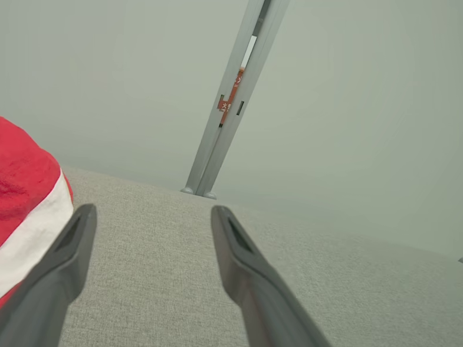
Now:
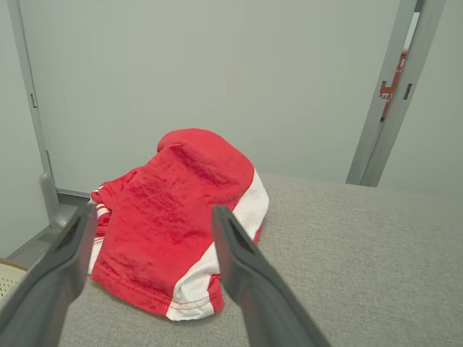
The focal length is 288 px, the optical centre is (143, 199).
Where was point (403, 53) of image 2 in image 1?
[241, 71]
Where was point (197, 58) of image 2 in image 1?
[44, 30]
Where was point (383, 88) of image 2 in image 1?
[220, 101]
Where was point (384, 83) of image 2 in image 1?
[222, 97]
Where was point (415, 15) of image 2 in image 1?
[253, 38]
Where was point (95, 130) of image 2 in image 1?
out of view
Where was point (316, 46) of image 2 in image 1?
[166, 47]
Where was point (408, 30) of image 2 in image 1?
[246, 50]
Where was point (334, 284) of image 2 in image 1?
[120, 320]
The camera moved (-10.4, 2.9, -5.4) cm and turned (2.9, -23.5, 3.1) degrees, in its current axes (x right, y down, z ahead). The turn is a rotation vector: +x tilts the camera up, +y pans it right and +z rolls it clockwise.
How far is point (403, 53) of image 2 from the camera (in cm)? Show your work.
In image 1: (241, 71)
Lens distortion: too large to triangulate
Estimated depth ≈ 59.4 cm
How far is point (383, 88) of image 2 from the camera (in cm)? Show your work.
In image 1: (220, 101)
Lens distortion: too large to triangulate
Estimated depth ≈ 62.6 cm
